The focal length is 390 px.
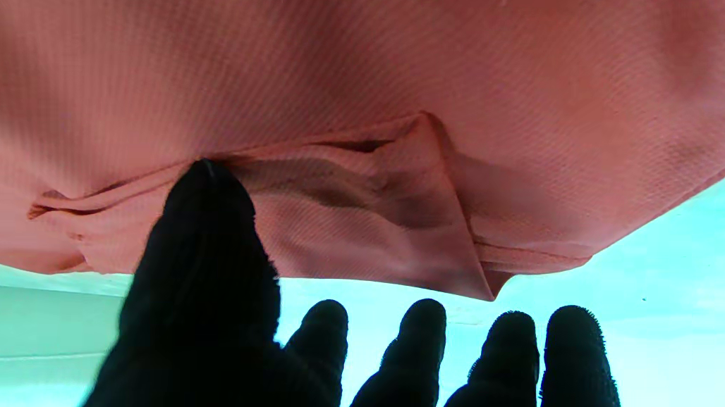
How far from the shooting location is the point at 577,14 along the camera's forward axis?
0.066 metres

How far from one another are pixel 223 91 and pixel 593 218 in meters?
0.103

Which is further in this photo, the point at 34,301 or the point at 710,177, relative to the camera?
the point at 34,301

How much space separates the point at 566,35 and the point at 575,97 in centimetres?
1.6

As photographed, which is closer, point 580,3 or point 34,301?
point 580,3

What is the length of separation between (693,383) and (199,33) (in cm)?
37.8

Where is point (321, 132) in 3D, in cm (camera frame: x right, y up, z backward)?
(-0.9, 1.6, -8.6)

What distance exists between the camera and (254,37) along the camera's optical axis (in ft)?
0.230

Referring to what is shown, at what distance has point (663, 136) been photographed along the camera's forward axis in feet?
0.283

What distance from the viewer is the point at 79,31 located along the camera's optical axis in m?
0.072

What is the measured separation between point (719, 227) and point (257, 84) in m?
0.149

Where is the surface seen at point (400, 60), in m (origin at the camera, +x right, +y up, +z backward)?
(0.007, 0.028, -0.074)

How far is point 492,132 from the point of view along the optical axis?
0.089m

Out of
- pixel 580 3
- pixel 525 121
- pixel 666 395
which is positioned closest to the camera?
pixel 580 3

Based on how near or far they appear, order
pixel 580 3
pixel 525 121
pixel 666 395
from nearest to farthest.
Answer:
pixel 580 3
pixel 525 121
pixel 666 395

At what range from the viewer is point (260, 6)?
65 millimetres

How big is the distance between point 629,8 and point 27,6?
107 millimetres

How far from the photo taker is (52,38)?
74mm

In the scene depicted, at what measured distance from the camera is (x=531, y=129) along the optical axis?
8.7 cm

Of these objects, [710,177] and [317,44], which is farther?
[710,177]

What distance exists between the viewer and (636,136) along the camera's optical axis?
8.7 cm

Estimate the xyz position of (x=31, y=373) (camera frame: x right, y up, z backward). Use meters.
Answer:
(-0.260, -0.133, -0.296)
